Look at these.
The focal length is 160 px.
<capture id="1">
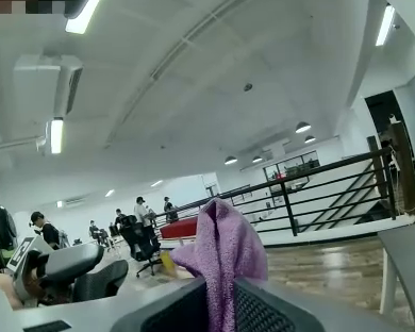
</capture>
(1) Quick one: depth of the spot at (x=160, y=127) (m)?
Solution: The camera is 4.57m from the spot at (x=160, y=127).
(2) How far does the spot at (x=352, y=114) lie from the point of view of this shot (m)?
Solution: It's roughly 3.35m from the lens.
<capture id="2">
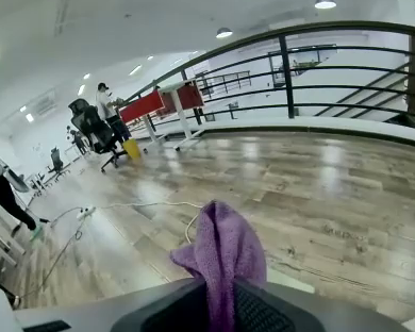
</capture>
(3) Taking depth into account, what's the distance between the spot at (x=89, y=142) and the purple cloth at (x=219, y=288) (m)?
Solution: Straight line: 2.98m.
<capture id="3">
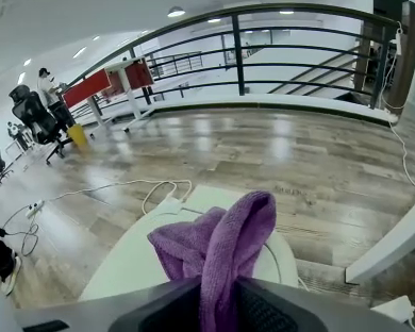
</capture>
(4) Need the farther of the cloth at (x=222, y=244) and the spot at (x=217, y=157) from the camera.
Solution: The spot at (x=217, y=157).
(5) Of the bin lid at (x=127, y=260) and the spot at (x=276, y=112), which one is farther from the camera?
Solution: The spot at (x=276, y=112), it's more distant.
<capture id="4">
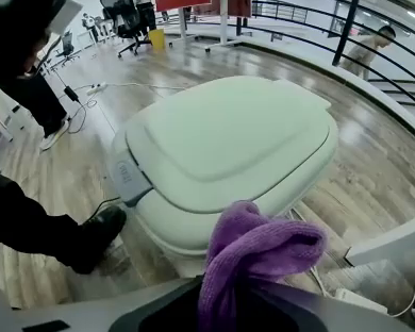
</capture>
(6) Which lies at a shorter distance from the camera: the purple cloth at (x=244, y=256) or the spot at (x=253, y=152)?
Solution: The purple cloth at (x=244, y=256), I think.
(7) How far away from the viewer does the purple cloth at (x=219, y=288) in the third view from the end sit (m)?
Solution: Its depth is about 0.09m.
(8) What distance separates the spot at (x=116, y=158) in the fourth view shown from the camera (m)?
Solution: Roughly 0.16m.
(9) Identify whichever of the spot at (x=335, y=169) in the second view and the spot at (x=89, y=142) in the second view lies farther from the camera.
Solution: The spot at (x=89, y=142) in the second view is the more distant one.
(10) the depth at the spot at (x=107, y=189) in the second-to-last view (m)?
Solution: Depth: 1.03m.
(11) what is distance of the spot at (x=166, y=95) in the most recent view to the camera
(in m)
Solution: Depth: 1.13m.
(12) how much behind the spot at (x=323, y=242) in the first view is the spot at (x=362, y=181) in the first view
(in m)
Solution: About 0.78m.
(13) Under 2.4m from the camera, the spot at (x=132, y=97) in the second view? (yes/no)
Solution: no
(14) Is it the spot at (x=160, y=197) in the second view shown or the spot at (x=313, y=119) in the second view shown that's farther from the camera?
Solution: That would be the spot at (x=313, y=119) in the second view shown.
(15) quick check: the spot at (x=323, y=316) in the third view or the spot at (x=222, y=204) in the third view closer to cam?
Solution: The spot at (x=323, y=316) in the third view, it seems.
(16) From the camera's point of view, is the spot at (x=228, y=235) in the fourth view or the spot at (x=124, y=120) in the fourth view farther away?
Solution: I think the spot at (x=124, y=120) in the fourth view.
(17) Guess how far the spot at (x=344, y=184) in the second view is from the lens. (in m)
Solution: 0.73m, roughly.
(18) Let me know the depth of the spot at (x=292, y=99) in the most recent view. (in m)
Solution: 0.21m or so.
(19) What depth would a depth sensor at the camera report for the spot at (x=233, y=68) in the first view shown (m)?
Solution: Roughly 3.29m.
